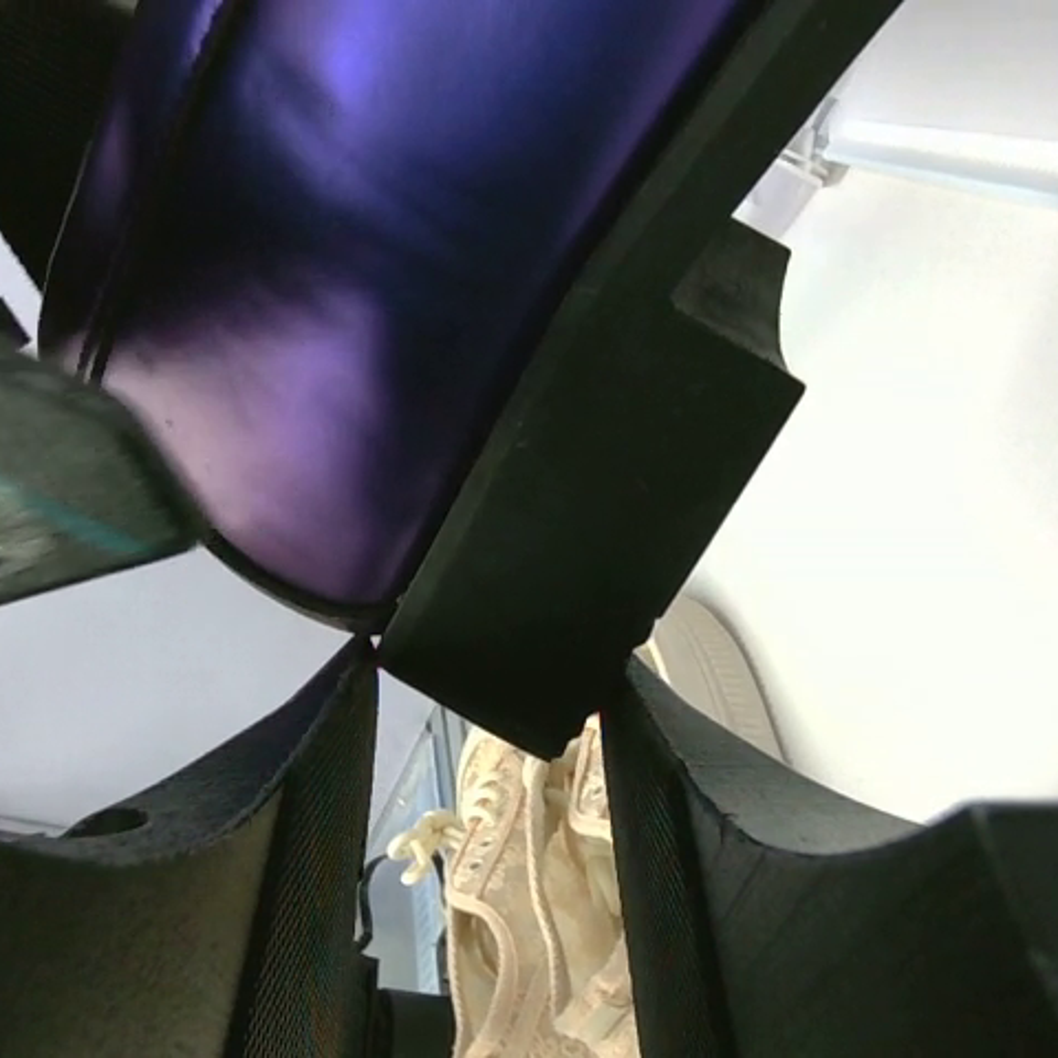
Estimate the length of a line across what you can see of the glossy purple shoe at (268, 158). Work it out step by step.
Physical size ~ 5.3 cm
Edge pixels: (119, 71), (546, 319)
Size in the image = sqrt((546 - 119)**2 + (319 - 71)**2) = 494 px
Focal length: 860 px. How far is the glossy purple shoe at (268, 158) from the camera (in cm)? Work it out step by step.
Distance from the camera = focal length * physical size / size in the image = 860 * 5.3 / 494 = 9.2 cm
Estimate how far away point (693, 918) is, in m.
0.072
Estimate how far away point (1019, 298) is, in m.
0.293
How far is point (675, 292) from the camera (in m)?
0.096
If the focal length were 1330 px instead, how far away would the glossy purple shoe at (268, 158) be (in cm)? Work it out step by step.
Distance from the camera = focal length * physical size / size in the image = 1330 * 5.3 / 494 = 14.3 cm
